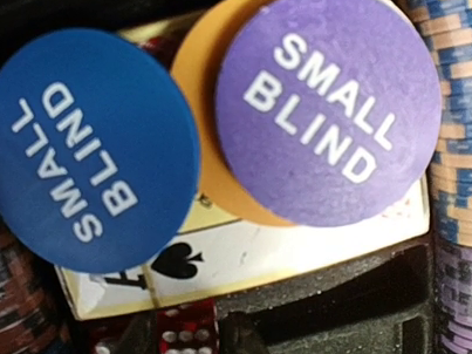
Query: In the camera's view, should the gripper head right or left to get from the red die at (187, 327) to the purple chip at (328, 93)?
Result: right
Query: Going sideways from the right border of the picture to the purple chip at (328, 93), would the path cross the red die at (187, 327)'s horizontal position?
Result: no
